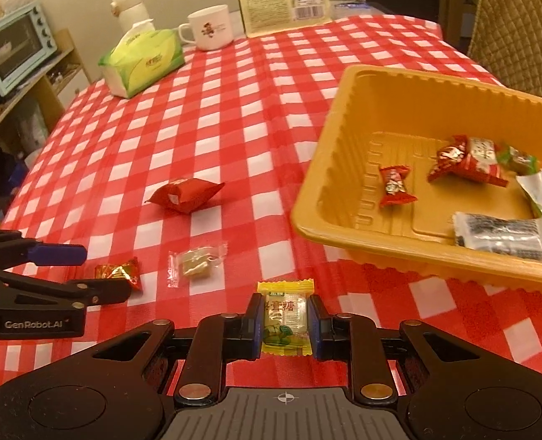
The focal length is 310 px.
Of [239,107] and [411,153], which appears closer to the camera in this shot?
[411,153]

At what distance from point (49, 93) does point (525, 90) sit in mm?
1614

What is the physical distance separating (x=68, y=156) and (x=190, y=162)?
0.256 metres

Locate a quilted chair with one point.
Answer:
[535,24]

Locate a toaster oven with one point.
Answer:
(12, 44)

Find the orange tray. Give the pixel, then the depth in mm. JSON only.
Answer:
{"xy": [327, 172], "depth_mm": 186}

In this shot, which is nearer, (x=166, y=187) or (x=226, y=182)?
(x=166, y=187)

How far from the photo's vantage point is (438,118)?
26.4cm

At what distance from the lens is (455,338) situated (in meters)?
0.073

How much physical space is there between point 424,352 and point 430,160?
0.243 meters

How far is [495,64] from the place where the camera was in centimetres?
66.2

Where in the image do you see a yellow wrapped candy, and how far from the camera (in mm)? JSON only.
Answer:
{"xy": [285, 318], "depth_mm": 125}

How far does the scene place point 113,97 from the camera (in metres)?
0.515

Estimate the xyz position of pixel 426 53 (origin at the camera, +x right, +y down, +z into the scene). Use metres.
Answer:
(0.261, -0.288, 0.426)

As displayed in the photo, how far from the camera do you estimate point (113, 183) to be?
1.076 feet

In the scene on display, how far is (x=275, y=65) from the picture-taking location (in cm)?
44.0

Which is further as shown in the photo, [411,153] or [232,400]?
[411,153]

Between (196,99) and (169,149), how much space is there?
0.118 m

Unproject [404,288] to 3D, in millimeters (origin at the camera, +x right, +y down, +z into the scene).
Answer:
(90, 46, 192)

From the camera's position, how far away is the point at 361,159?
0.842 feet

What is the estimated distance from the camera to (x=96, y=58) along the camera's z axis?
3.739ft
